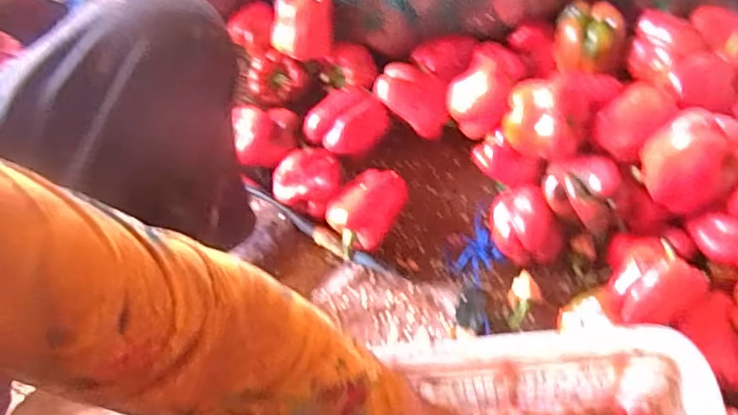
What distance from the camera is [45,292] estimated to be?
9.29 inches

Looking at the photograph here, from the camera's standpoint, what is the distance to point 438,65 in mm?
921

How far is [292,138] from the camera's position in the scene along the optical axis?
0.87m

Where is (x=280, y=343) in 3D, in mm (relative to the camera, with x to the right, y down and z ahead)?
(-47, 76, 335)

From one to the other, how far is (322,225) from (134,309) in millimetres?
546

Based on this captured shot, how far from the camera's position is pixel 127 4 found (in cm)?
43.0

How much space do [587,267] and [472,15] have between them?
42.6 cm

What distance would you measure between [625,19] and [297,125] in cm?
50.6

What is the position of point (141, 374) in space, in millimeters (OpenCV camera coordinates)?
(-106, 79, 293)

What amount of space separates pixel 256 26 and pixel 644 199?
604 millimetres

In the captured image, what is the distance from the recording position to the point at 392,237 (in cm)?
83.8

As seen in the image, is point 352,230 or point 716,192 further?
point 352,230

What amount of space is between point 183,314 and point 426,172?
62.5cm

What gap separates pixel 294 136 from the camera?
2.849ft

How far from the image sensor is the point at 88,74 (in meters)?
0.42

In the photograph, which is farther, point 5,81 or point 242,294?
point 5,81

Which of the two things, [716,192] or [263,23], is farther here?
[263,23]

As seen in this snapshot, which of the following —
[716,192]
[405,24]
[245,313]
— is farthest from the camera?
[405,24]

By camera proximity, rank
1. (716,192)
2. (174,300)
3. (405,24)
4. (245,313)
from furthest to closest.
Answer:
(405,24) > (716,192) > (245,313) > (174,300)

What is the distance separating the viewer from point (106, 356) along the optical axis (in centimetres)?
27.4

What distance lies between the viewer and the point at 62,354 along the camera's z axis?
10.31 inches

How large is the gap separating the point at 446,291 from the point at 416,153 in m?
0.24

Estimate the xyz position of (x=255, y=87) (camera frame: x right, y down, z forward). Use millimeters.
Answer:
(-165, -181, 902)
